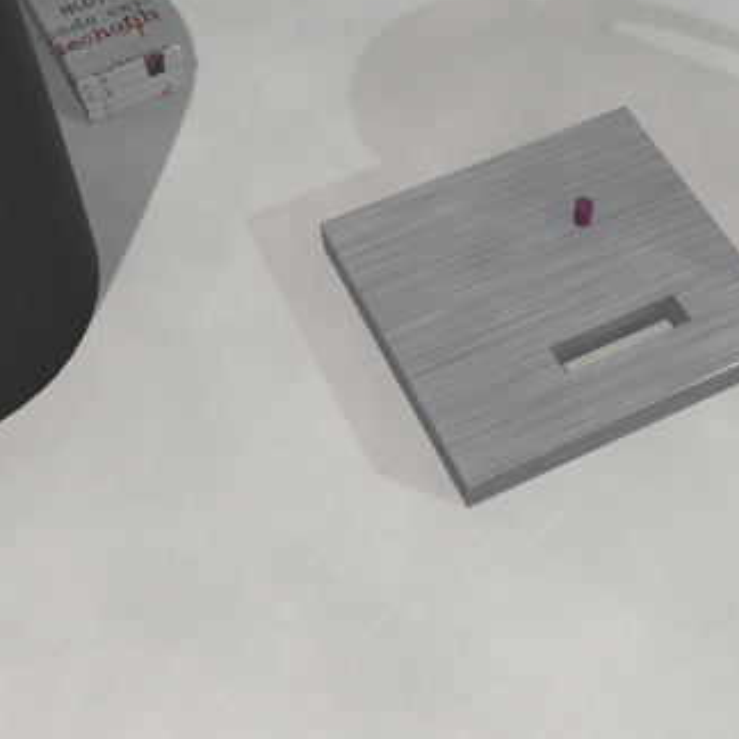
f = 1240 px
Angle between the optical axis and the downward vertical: 32°
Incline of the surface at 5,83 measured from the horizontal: 88°
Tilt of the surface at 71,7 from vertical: 90°
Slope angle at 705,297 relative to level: 0°
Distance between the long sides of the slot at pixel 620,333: 1.0 centimeters
